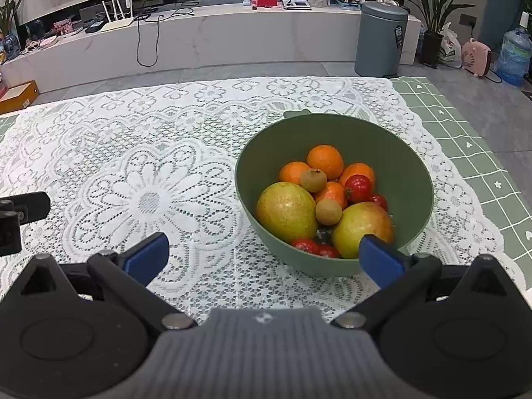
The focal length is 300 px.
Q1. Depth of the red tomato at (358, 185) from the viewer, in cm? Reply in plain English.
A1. The depth of the red tomato at (358, 185) is 29.5 centimetres.

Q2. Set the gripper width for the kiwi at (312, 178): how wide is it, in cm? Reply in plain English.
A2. To grasp the kiwi at (312, 178), the gripper must open about 2.7 centimetres.

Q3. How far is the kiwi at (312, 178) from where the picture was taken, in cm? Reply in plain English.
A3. The photo places the kiwi at (312, 178) at a depth of 30.1 centimetres.

